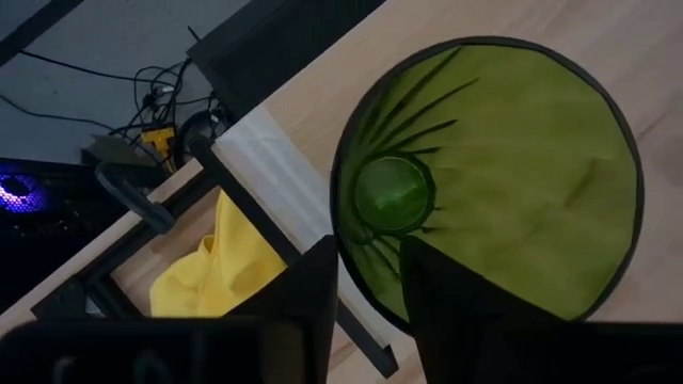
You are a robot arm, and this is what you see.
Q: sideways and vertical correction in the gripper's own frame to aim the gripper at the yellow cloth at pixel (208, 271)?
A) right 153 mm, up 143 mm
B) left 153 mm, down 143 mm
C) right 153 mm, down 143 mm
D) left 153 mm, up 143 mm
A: B
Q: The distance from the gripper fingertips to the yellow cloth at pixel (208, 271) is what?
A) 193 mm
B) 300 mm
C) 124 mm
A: B
